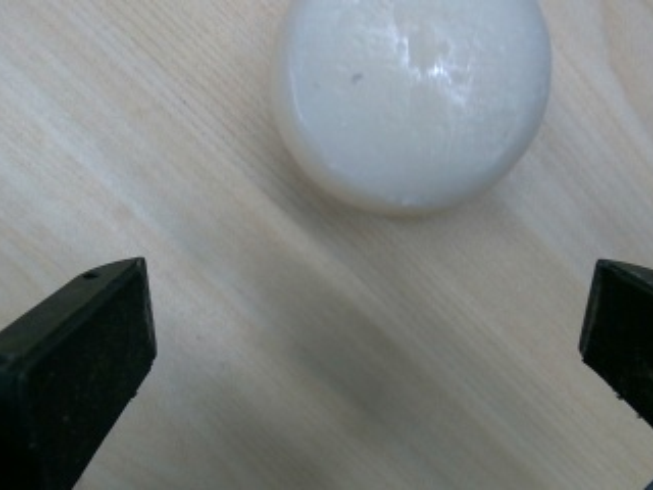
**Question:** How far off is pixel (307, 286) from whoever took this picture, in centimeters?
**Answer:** 13.6 cm

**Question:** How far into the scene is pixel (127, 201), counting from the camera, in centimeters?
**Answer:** 13.1 cm

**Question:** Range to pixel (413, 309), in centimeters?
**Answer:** 13.9 cm

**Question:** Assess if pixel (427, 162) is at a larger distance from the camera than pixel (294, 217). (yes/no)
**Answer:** no

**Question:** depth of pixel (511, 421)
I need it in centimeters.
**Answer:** 14.4 cm

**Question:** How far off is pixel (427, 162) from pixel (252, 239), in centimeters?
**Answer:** 6.0 cm

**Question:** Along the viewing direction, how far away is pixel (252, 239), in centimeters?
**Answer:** 13.4 cm

